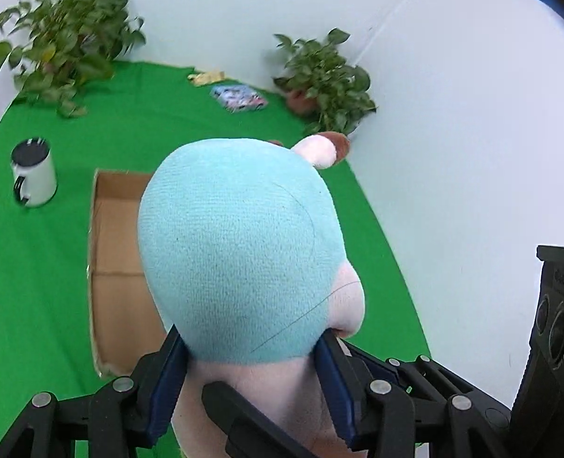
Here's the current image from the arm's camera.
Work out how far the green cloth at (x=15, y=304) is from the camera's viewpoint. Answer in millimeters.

304 millimetres.

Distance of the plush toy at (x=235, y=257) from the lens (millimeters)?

88 millimetres.

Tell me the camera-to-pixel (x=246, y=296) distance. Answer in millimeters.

89 millimetres.

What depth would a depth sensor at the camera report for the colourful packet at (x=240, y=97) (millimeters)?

934 millimetres.

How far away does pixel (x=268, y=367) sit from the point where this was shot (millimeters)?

92 millimetres.

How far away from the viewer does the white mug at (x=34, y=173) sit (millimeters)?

354 millimetres.

